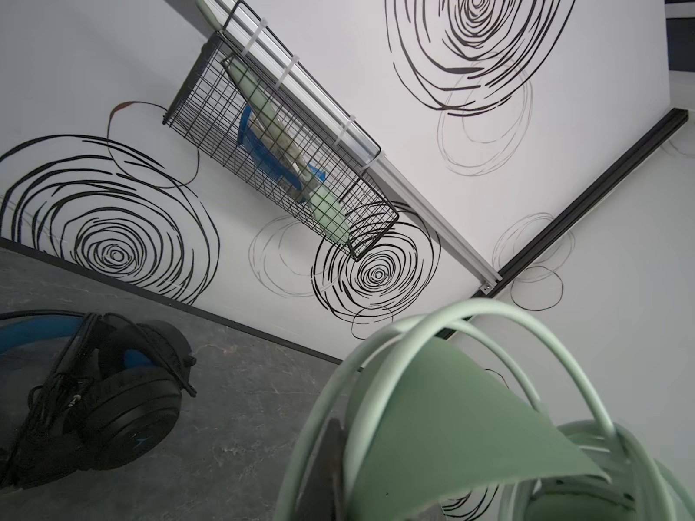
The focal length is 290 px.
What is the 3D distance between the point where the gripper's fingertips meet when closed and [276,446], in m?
0.46

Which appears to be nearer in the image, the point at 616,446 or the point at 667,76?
the point at 616,446

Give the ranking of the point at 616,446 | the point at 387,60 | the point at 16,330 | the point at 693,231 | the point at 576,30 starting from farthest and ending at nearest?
the point at 693,231 > the point at 576,30 > the point at 387,60 > the point at 16,330 > the point at 616,446

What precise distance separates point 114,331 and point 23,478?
14.2cm

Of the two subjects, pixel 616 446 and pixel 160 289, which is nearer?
pixel 616 446

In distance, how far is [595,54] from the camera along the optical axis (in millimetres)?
536

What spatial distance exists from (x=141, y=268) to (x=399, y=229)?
50.2 centimetres

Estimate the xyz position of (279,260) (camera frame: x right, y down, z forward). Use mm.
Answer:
(-139, 1, 602)

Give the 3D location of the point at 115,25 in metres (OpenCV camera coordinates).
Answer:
(-0.283, -0.269, 0.365)

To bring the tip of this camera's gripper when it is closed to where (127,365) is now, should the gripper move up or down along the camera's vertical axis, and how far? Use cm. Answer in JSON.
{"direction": "down", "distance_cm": 6.5}

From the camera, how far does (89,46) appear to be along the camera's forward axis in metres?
0.37

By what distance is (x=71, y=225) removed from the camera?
460 millimetres

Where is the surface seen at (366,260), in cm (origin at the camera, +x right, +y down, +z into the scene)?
(4.5, 0.2, 66.3)

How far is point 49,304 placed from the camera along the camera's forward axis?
1.289ft

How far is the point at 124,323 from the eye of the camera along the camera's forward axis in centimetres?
38.0

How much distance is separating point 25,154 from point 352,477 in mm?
583

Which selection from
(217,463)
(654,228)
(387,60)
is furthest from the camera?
(654,228)

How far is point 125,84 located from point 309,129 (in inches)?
9.73

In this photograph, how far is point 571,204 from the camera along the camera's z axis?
2.409 ft

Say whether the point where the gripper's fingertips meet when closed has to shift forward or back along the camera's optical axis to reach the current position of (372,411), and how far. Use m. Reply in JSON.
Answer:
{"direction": "back", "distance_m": 0.022}

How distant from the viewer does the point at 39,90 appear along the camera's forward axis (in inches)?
14.85

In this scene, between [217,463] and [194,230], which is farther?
[194,230]

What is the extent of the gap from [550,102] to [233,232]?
2.145 ft

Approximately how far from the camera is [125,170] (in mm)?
449

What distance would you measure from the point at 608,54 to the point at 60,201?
0.96m

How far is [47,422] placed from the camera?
0.852 ft

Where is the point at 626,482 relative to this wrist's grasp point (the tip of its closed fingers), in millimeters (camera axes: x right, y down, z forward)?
(112, 31, 21)
